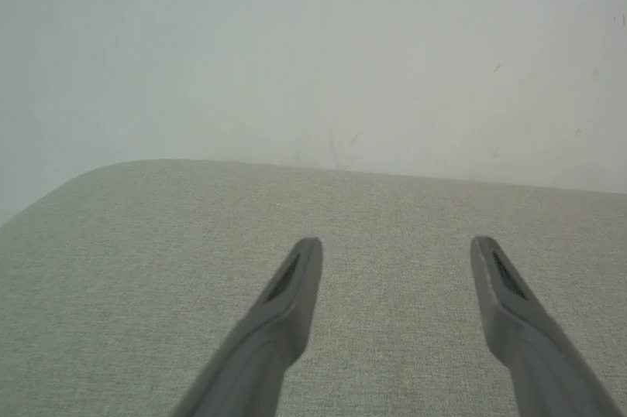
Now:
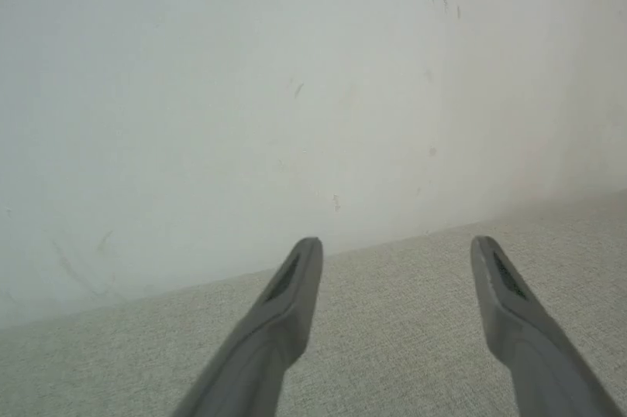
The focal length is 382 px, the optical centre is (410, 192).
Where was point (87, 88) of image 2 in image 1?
[381, 34]
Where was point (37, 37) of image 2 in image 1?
[365, 1]
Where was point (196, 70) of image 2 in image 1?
[441, 33]
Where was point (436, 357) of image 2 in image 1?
[550, 221]
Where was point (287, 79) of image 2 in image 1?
[492, 48]
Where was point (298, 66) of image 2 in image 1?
[502, 41]
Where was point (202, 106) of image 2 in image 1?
[437, 56]
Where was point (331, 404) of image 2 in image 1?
[493, 221]
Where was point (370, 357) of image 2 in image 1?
[514, 211]
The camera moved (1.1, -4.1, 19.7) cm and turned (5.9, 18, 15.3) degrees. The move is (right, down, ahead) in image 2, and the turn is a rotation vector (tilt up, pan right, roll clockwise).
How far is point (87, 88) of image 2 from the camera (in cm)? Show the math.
In image 1: (381, 34)
Lens distortion: too large to triangulate
Depth by eye ≈ 29.9 cm
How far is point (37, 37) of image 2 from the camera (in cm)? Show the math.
In image 1: (365, 1)
Lens distortion: too large to triangulate
Depth by eye ≈ 27.4 cm
